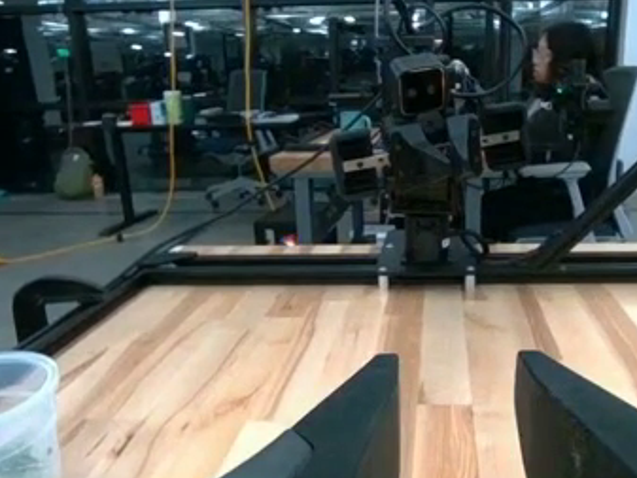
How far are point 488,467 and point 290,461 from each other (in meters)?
0.36

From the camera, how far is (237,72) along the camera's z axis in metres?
4.26

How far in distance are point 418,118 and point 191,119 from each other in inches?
148.33

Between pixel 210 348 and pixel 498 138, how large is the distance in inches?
13.83

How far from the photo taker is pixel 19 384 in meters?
0.41

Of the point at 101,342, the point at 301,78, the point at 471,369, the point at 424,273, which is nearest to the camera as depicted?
the point at 471,369

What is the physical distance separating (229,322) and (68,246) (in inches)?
143.01

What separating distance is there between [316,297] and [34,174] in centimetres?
462.7

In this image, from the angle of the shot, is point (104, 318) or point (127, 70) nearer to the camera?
point (104, 318)

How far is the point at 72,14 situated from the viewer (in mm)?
4535

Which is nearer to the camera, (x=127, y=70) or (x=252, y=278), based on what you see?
(x=252, y=278)

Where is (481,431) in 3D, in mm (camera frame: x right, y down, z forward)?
(118, 140, 426)

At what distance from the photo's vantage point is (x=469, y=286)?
743 mm

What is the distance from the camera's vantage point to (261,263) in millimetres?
871

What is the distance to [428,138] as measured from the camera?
0.58 m

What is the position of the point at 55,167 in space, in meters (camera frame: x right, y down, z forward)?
(-1.898, -0.517, 4.841)

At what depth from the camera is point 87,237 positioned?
4.21m

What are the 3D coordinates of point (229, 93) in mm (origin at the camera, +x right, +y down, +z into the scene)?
(-574, -971, 4299)

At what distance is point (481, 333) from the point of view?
0.61 meters

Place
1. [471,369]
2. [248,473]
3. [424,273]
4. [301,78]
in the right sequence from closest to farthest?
[248,473] → [471,369] → [424,273] → [301,78]

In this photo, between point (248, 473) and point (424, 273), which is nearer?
point (248, 473)

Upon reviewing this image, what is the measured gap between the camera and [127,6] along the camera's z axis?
450.1cm

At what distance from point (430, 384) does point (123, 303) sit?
1.428 ft
